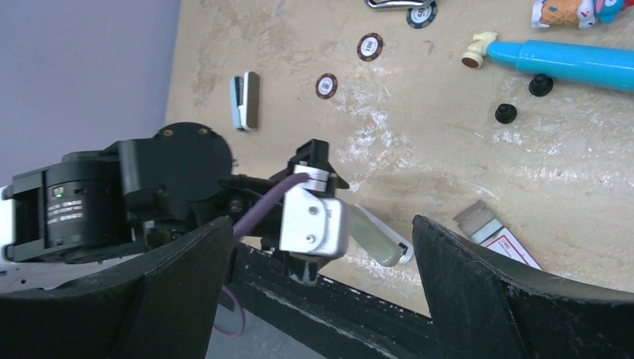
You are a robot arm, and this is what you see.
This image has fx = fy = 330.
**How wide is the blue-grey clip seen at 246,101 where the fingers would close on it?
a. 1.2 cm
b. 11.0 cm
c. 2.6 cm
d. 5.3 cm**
d

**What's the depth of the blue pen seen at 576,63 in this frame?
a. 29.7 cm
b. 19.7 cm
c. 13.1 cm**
a

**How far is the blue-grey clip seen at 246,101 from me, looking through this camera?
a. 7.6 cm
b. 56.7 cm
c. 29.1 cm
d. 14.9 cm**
b

